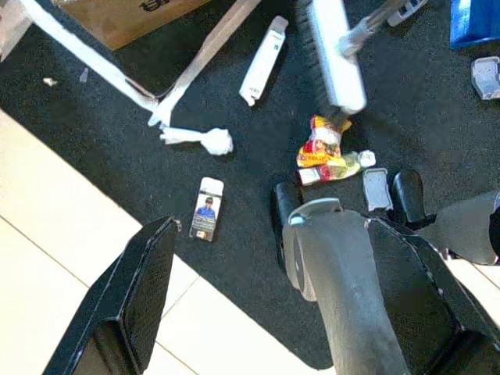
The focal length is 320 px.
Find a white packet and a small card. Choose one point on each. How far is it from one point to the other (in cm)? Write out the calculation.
White packet: pixel (265, 62), depth ≈ 59.8 cm
Small card: pixel (207, 219), depth ≈ 63.7 cm
Offset in the image plane ≈ 32.5 cm
Depth offset = 63.7 − 59.8 = 3.9 cm
Total distance = √(offset in the image plane² + depth offset²) = √(32.5² + 3.9²) = 32.7 cm
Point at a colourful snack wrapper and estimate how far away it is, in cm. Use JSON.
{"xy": [324, 151], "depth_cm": 60.8}
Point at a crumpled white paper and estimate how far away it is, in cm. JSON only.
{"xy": [200, 138], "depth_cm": 62.1}
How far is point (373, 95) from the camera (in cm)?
63.5
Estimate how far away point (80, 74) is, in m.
0.626
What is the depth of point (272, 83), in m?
0.629
